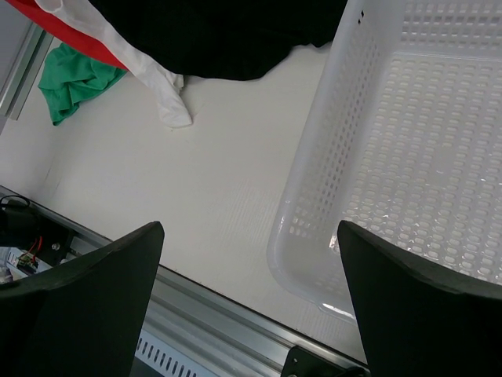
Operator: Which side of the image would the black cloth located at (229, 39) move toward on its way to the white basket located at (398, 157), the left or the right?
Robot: Right
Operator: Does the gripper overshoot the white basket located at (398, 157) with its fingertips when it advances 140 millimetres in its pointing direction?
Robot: Nope
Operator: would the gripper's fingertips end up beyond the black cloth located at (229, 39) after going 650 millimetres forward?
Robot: Yep
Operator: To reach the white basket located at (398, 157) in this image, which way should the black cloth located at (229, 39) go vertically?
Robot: Down
